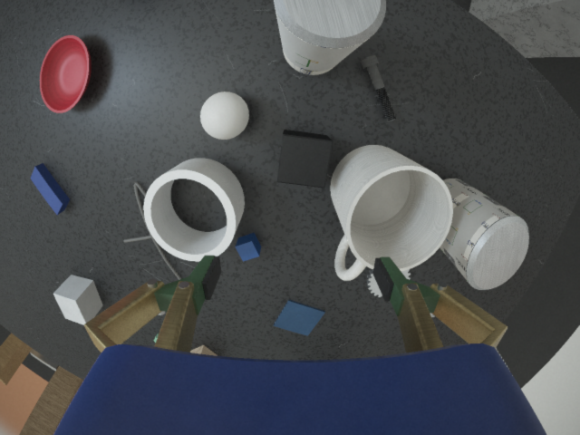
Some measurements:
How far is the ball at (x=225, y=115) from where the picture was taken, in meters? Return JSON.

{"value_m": 0.199}

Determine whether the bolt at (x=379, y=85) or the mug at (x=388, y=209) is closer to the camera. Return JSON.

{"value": "bolt"}

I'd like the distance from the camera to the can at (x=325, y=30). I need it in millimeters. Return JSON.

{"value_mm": 97}

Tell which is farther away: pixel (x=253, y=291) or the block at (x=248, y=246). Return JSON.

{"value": "pixel (x=253, y=291)"}

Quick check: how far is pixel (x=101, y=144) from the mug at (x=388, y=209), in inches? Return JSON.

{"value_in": 13.0}

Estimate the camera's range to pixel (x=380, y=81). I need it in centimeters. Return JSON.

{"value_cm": 21.2}

